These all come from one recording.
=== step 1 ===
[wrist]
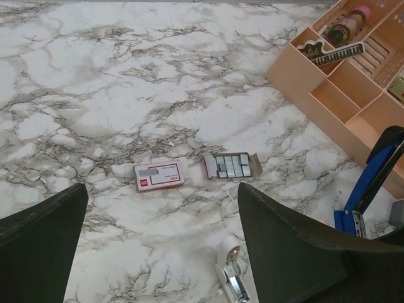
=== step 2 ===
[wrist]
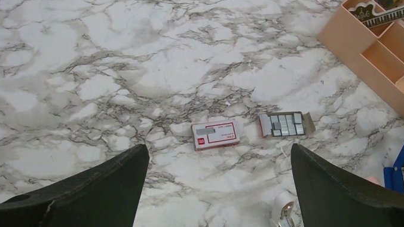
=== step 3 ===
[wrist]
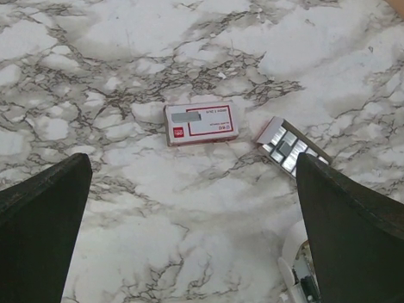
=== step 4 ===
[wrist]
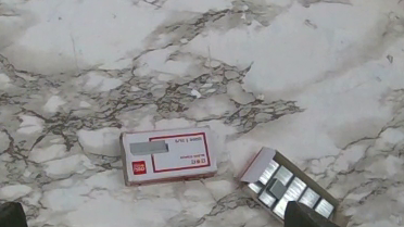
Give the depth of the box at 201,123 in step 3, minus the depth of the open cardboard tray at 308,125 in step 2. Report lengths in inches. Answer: -3.0
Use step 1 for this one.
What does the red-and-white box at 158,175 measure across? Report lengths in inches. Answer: 1.5
